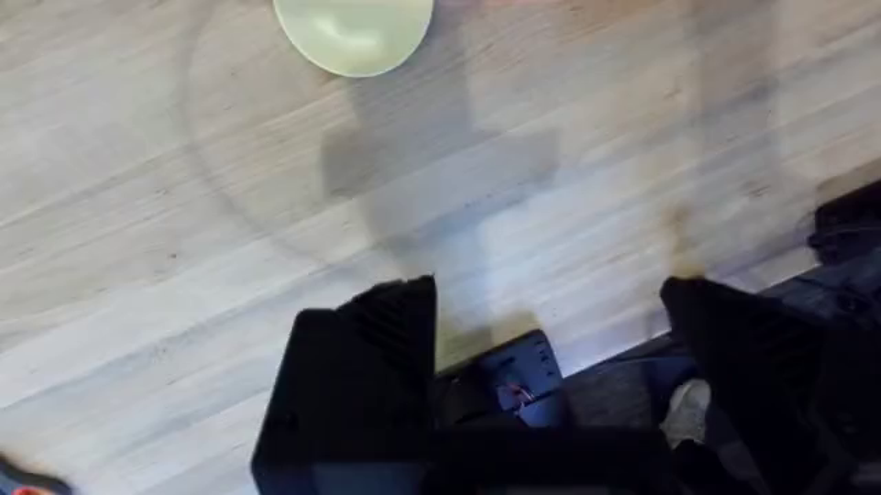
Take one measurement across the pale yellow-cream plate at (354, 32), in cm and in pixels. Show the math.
True size: about 10.0 cm
Edge pixels: (288, 39), (423, 39)
Size in the image = 423 - 288 = 135 px
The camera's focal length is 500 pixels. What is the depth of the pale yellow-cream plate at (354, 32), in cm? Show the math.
Depth = focal length * true size / size in the image = 500 * 10.0 / 135 = 37.0 cm
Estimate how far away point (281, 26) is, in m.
0.37
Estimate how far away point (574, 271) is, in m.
0.48
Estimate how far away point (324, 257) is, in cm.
44.1
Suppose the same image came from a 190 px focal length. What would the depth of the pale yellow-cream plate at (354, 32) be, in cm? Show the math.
Depth = focal length * true size / size in the image = 190 * 10.0 / 135 = 14.1 cm
